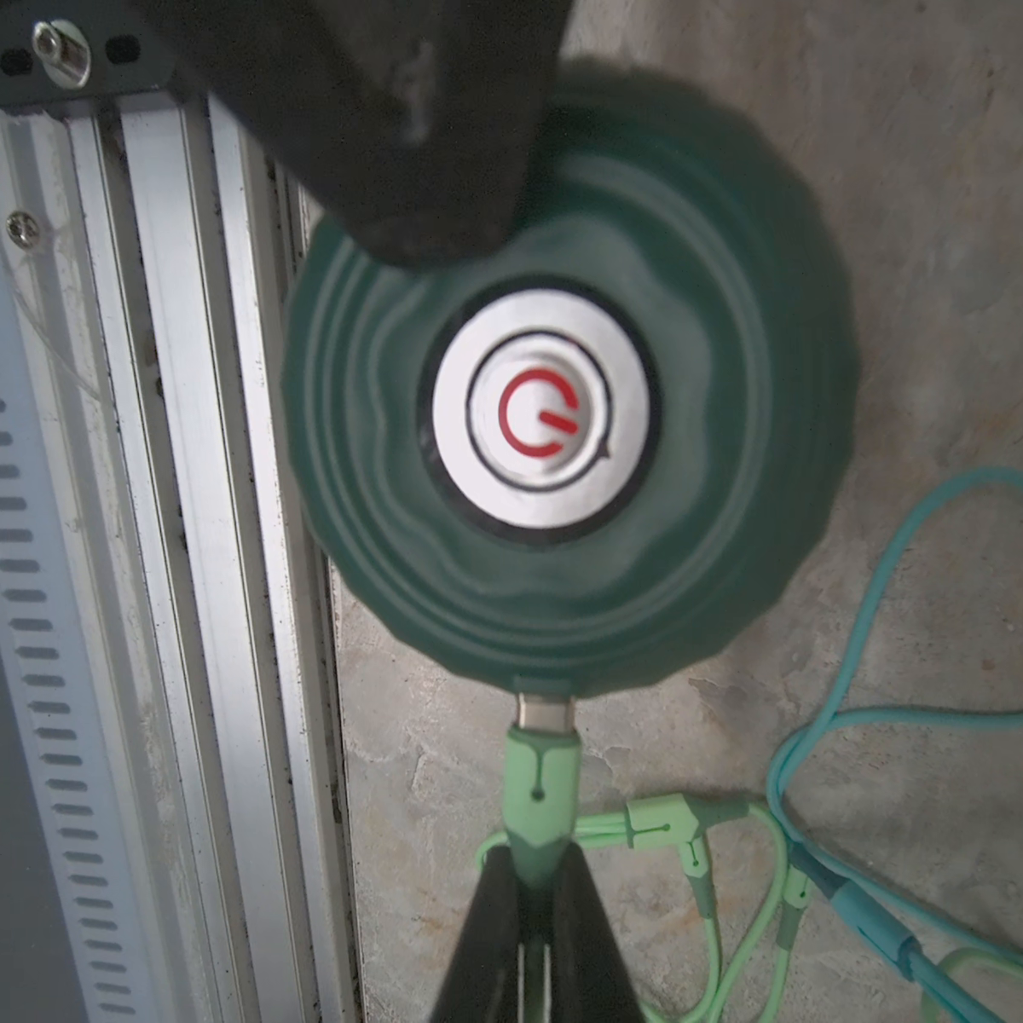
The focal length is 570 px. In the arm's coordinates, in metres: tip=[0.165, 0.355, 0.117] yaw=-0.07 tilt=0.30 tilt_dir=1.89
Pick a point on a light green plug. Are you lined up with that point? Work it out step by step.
Light green plug: pixel (540, 781)
Spot straight below the gripper: (570, 643)
Offset right in the image ≈ 0.003 m
Offset up in the image ≈ 0.021 m, after correcting for the viewing angle (in raw pixels, the point is below the landing spot)
Image right, in the arm's axes = (cos(yaw), sin(yaw)) = (cos(-0.07), sin(-0.07)) = (0.998, -0.070)
Image up, in the arm's axes = (-sin(yaw), cos(yaw)) = (0.070, 0.998)
Move = offset right * image right + offset up * image up = 0.003 * (0.998, -0.070) + 0.021 * (0.070, 0.998) = (0.004, 0.021) m
Goal = tip + move = (0.165, 0.355) + (0.004, 0.021) = (0.169, 0.376) m
Length of the move = sqrt(0.004^2 + 0.021^2) = 0.021 m
Lined up (within 0.02 m)? 0.021 >= 0.02, so no
